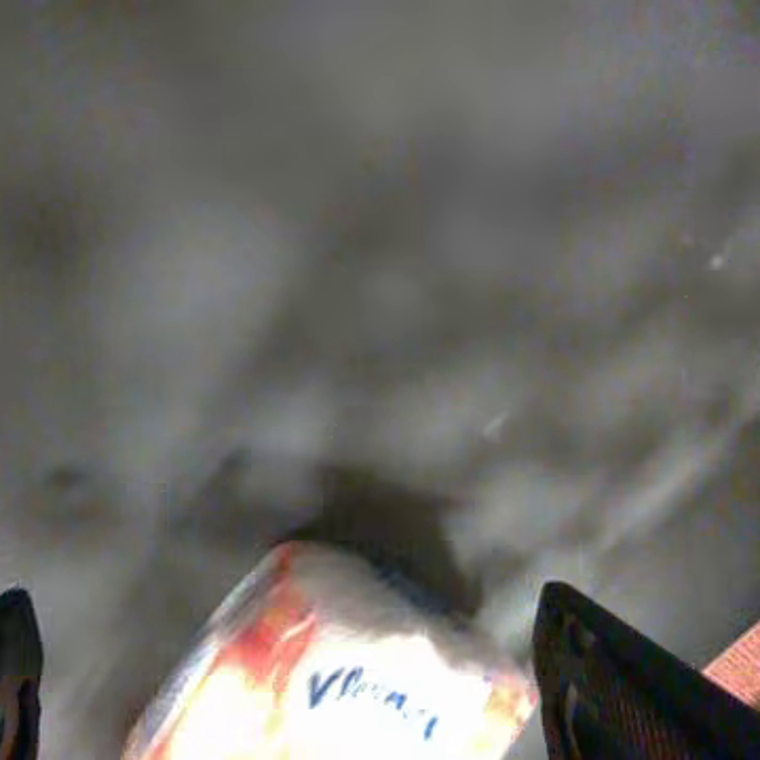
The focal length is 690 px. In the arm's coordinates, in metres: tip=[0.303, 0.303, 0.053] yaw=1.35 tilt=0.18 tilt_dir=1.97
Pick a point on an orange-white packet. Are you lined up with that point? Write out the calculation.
Orange-white packet: pixel (332, 676)
Going straight down, the gripper lands at: (257, 495)
Gap right in the picture ≈ 0.010 m
Gap up in the picture ≈ -0.022 m
Picture right, in the arm's axes = (cos(yaw), sin(yaw)) = (cos(1.35), sin(1.35)) = (0.219, 0.976)
Picture up, in the arm's axes = (-sin(yaw), cos(yaw)) = (-0.976, 0.219)
Move = gap right * picture right + gap up * picture up = 0.010 * (0.219, 0.976) + (-0.022) * (-0.976, 0.219) = (0.024, 0.005) m
Target = tip + move = (0.303, 0.303) + (0.024, 0.005) = (0.327, 0.308) m
Length of the move = sqrt(0.024^2 + 0.005^2) = 0.025 m
Lined up (within 0.02 m)? 0.025 >= 0.02, so no
